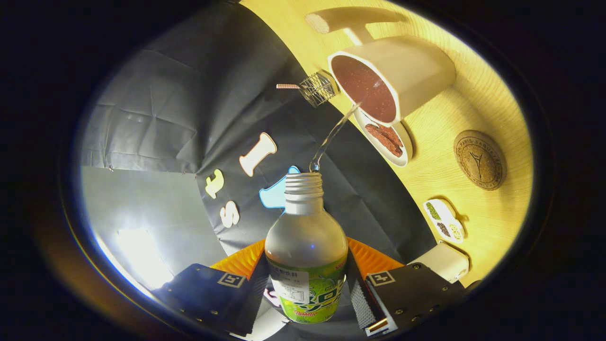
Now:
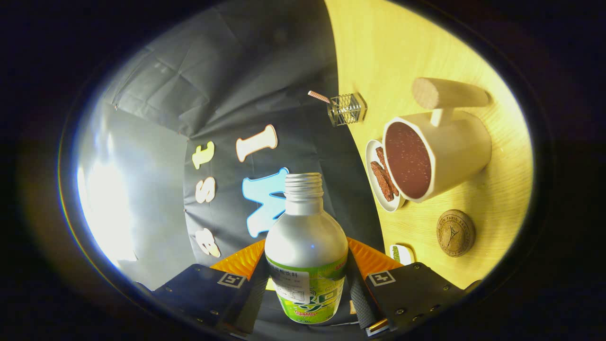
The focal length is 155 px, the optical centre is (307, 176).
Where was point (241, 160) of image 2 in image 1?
[250, 175]
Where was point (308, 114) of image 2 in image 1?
[292, 109]
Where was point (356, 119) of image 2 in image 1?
[332, 93]
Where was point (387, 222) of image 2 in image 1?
[409, 181]
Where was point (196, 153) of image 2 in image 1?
[207, 184]
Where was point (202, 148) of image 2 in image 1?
[211, 177]
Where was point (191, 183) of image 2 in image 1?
[214, 213]
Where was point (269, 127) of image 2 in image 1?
[262, 135]
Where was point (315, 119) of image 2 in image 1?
[300, 110]
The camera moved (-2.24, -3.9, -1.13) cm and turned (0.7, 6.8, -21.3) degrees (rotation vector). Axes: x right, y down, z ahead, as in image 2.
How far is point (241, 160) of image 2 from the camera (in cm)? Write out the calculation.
Same point in image 1: (250, 175)
Lens distortion: small
With the camera's turn undone = (250, 175) rotated by (-0.7, -6.8, 21.3) degrees = (233, 152)
Disparity in x = 233 − 241 = -8 px, too small to triangulate
Estimated depth ≈ 86.0 cm
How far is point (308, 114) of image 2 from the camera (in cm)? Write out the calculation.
Same point in image 1: (292, 109)
Lens distortion: too large to triangulate
Estimated depth ≈ 80.9 cm
